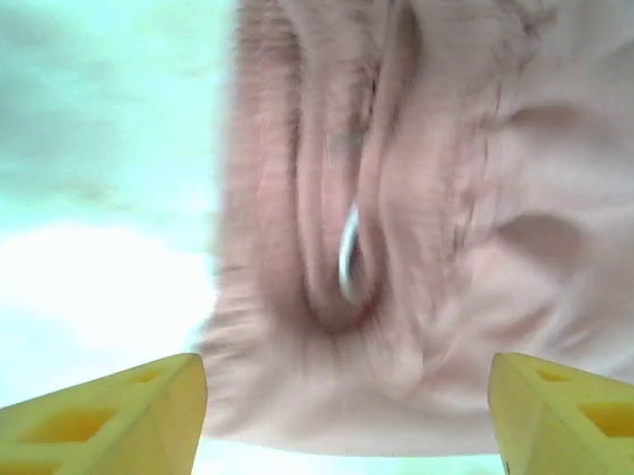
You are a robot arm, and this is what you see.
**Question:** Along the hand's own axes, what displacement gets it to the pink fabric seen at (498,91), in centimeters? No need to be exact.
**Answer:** You'd move 7 cm right, 3 cm up and 14 cm forward.

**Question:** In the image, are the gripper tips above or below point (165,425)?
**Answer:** The gripper tips appear above point (165,425) in the image.

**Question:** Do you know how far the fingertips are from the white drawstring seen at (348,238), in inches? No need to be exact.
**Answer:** I'd put it at 5 in.

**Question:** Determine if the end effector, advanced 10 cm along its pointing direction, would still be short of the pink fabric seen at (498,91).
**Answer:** yes

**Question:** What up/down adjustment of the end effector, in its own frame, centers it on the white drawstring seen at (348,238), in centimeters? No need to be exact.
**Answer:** You'd move 4 cm down.

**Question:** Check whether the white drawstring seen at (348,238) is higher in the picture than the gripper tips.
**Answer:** Yes.

